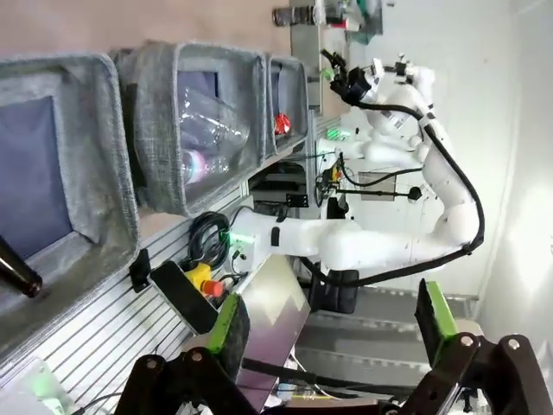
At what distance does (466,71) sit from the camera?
249.4 centimetres

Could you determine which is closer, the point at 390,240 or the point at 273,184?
the point at 390,240

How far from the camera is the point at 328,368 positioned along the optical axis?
275.8 cm

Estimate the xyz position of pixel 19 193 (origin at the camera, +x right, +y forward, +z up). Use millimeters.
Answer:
(-257, 237, 19)

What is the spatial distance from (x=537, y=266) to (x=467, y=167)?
1.308 metres

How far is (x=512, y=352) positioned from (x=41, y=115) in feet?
1.285

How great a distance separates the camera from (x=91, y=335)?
468 mm

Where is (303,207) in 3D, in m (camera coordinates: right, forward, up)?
(0.177, 2.049, 0.028)

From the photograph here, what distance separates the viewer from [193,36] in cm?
47.4

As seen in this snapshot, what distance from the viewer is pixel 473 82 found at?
250.3 centimetres

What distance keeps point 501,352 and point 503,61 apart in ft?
11.278

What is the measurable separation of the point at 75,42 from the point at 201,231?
56.8 cm

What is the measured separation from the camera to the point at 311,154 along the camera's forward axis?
185.0 cm

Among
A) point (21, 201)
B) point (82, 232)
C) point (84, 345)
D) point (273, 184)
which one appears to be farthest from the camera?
point (273, 184)

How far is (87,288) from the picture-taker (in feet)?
0.842

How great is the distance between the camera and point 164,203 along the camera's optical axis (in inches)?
14.47

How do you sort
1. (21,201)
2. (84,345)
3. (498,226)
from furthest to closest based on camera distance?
(498,226) > (84,345) > (21,201)

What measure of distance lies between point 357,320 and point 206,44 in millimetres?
3456

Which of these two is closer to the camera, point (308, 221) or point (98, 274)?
point (98, 274)

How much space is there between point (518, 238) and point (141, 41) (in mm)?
3371

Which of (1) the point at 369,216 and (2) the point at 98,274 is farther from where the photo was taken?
(1) the point at 369,216

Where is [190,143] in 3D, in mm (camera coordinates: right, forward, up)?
(-120, 418, 96)

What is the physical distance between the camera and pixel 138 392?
0.076 m
